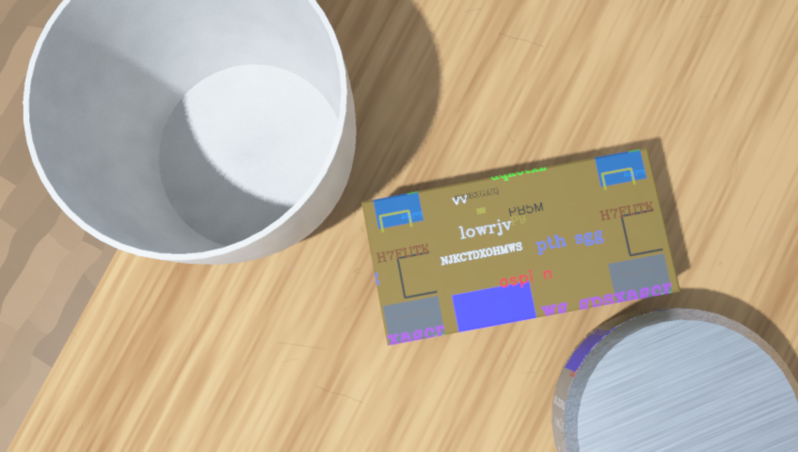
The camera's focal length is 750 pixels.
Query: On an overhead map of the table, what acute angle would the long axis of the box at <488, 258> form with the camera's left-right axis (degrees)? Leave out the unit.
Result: 11
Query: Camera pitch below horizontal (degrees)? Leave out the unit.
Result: 83
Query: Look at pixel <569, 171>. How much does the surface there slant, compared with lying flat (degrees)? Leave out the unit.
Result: 0
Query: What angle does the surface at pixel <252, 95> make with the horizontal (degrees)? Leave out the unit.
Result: 0
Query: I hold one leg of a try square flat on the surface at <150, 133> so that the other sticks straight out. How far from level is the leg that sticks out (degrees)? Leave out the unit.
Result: 13
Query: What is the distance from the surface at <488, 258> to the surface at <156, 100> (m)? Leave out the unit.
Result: 0.15
